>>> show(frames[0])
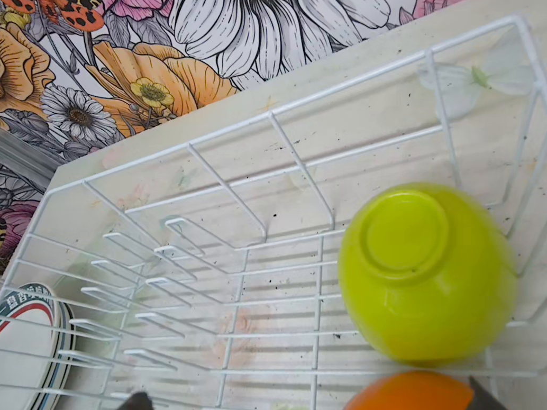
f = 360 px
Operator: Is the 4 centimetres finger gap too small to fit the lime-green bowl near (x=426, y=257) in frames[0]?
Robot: Yes.
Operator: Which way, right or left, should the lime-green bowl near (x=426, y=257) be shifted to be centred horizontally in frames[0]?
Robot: Left.
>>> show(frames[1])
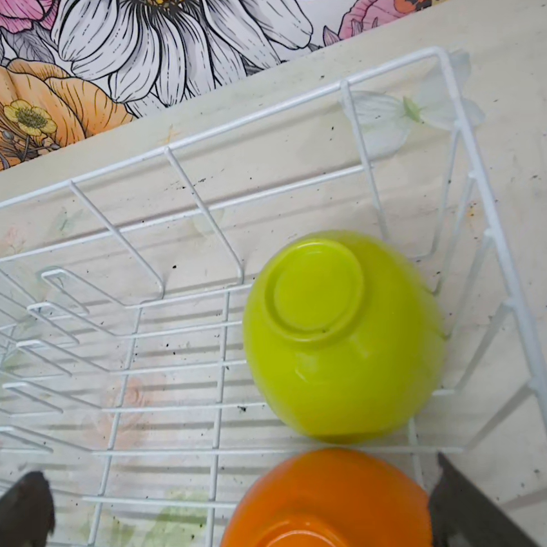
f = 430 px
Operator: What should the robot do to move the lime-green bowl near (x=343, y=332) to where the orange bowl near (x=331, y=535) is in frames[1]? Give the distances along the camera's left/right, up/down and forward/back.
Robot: Left: 1.3 centimetres, then down: 6.3 centimetres, then back: 3.7 centimetres.
